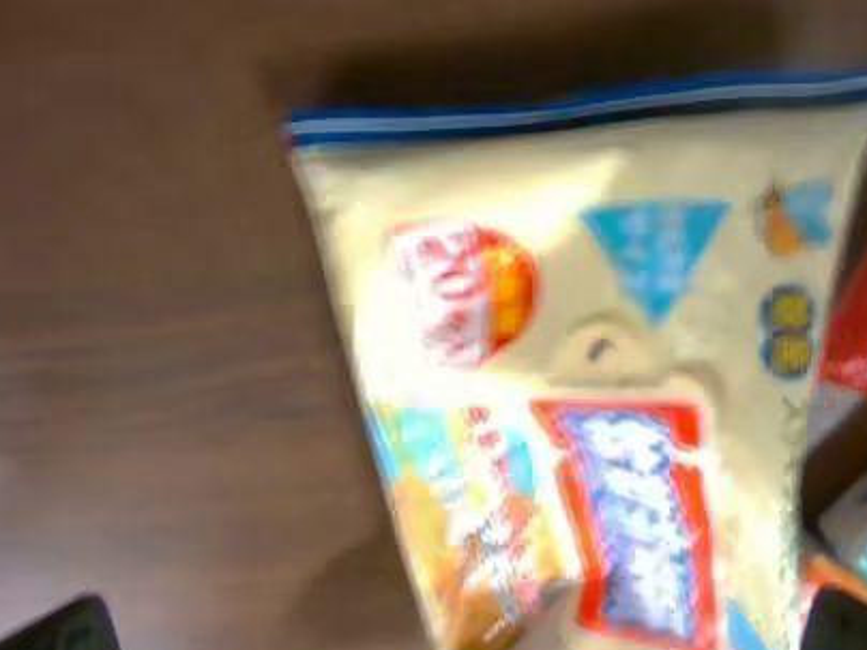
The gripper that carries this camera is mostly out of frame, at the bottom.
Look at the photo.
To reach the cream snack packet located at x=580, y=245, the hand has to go right.
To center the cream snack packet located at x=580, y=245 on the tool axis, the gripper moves 3 cm to the right and 3 cm up.
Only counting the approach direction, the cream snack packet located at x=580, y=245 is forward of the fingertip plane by 9 cm.
